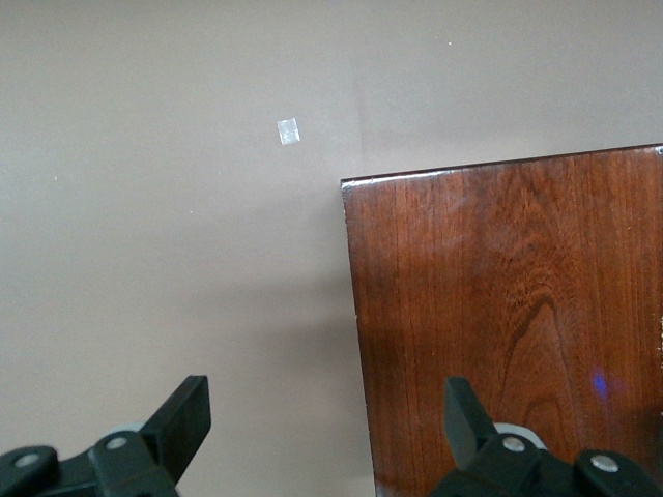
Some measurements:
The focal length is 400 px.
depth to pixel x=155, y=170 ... 20.4 inches
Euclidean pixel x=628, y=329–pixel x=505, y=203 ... 5.9 inches
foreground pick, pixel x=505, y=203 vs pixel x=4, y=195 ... pixel x=505, y=203
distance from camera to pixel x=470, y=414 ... 4.7 inches
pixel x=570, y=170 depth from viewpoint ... 12.2 inches
